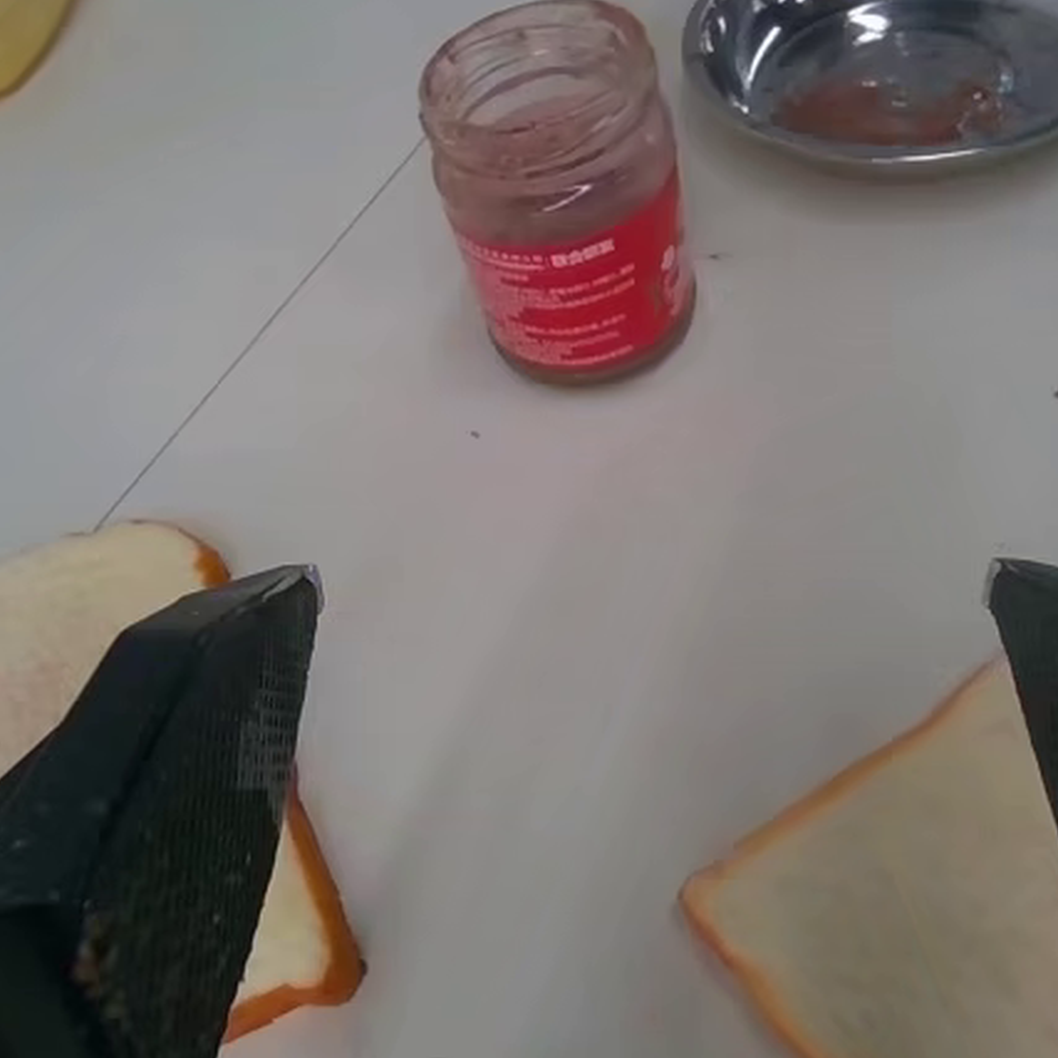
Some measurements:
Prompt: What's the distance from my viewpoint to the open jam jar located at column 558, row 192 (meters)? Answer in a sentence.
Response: From the lens, the open jam jar located at column 558, row 192 is about 0.209 m away.

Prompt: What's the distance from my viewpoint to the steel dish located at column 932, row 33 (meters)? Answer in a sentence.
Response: From the lens, the steel dish located at column 932, row 33 is about 0.315 m away.

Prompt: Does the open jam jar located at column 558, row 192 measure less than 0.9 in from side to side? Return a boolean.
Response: false

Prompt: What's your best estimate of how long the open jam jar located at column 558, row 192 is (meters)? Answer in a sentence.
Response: The estimated length of the open jam jar located at column 558, row 192 is 0.090 m.

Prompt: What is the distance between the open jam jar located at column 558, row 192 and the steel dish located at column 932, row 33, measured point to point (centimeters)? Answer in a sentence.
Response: The straight-line distance between the open jam jar located at column 558, row 192 and the steel dish located at column 932, row 33 is 18.3 cm.

